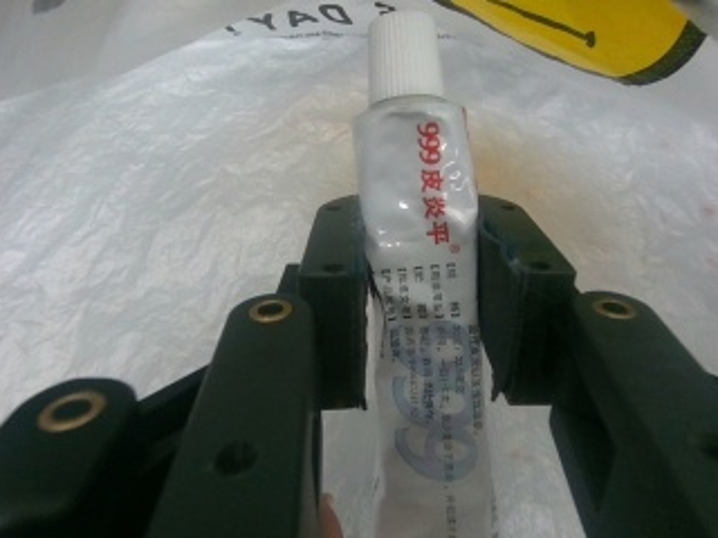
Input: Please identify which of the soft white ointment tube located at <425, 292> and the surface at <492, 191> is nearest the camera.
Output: It's the soft white ointment tube located at <425, 292>.
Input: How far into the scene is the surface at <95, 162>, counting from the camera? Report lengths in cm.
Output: Around 17.9 centimeters.
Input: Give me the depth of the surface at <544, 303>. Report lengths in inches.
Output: The camera is 3.1 inches from the surface at <544, 303>.
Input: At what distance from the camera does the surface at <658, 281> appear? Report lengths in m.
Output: Close to 0.162 meters.
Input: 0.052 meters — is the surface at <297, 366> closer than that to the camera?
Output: No.
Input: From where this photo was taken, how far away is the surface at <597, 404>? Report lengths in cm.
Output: Its depth is about 6.4 centimeters.
